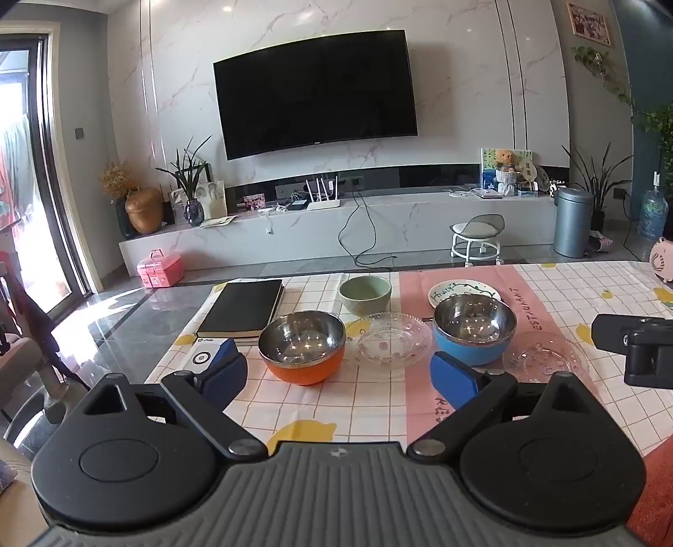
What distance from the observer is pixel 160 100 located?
5.591 feet

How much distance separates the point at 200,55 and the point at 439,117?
1615 millimetres

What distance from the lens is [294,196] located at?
1969 millimetres

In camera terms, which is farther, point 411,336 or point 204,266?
point 204,266

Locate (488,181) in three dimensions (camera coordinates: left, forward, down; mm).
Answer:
(-968, 1756, -628)

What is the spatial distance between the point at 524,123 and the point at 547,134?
196 millimetres

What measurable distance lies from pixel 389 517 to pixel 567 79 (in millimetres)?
2493

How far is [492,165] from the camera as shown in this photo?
5.575ft

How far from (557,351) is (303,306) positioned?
1.584ft

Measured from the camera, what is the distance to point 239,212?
6.596ft

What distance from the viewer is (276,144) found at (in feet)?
5.702

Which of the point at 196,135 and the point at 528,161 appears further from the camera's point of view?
the point at 196,135

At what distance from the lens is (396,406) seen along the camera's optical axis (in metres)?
0.376

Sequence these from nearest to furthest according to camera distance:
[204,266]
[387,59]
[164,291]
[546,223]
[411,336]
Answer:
[411,336]
[387,59]
[546,223]
[164,291]
[204,266]

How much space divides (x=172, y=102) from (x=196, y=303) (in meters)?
1.424

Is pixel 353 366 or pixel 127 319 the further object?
pixel 127 319

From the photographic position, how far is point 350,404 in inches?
15.28

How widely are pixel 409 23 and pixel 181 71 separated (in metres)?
1.521

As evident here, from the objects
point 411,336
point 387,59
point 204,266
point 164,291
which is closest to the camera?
point 411,336

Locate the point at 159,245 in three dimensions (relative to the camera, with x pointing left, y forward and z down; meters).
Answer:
(1.248, 1.958, -0.249)

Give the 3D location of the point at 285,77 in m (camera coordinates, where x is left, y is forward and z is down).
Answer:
(0.294, 1.535, -1.184)

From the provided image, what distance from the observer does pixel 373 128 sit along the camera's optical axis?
5.403 feet

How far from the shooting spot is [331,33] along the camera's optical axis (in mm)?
1452
